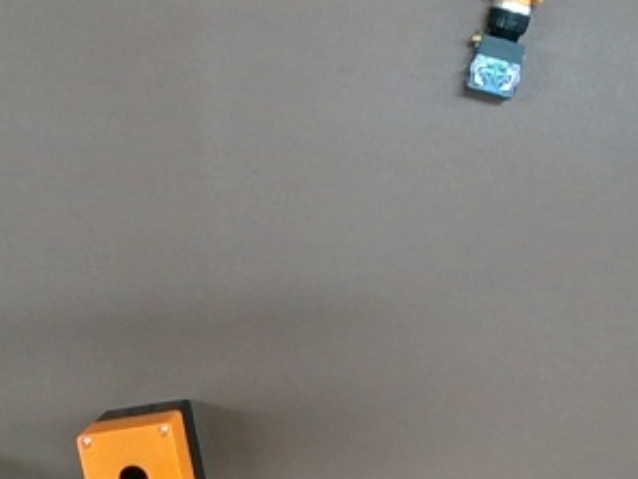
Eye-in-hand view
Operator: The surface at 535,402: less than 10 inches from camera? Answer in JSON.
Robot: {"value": false}
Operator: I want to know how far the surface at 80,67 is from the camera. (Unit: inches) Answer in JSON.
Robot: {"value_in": 25.3}
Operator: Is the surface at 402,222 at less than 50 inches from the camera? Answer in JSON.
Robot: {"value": true}
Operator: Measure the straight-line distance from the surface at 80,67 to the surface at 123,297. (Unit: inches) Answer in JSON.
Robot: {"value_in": 7.0}
